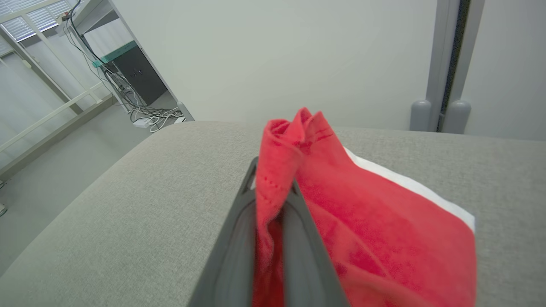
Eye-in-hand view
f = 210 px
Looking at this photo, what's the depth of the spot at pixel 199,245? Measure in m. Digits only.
0.224

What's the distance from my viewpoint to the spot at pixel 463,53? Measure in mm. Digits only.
383

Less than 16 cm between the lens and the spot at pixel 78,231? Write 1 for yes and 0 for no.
0

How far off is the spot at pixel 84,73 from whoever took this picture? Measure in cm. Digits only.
213.2

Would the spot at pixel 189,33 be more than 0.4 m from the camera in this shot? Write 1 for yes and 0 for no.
1

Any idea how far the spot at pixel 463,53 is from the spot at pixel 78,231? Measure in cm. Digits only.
74.3

